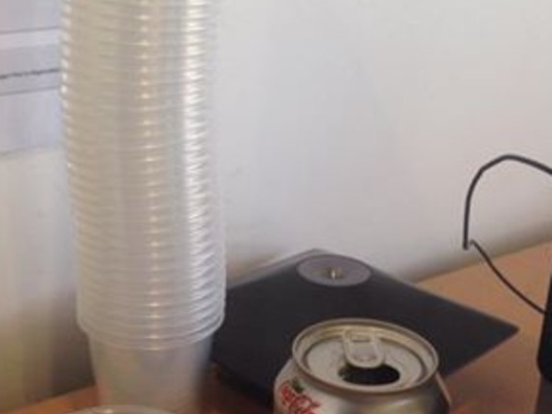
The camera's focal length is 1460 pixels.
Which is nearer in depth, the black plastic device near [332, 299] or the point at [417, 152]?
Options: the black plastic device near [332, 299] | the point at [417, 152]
the black plastic device near [332, 299]
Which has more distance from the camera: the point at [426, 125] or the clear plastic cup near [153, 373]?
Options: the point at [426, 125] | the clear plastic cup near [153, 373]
the point at [426, 125]
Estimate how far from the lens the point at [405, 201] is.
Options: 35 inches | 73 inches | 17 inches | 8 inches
35 inches
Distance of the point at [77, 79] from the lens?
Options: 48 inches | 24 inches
24 inches
